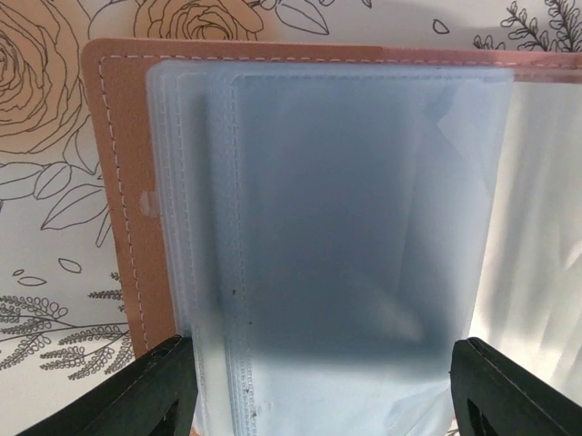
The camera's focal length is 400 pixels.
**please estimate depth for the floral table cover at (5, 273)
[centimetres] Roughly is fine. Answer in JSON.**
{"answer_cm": 10}

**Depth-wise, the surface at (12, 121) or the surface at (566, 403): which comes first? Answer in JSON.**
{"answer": "surface at (566, 403)"}

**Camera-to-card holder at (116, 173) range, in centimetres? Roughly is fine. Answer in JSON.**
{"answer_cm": 8}

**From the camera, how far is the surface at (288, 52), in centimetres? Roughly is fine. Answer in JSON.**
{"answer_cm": 8}

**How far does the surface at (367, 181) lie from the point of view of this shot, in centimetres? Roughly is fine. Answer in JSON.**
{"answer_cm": 8}

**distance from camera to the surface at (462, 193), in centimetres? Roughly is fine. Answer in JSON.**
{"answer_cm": 9}

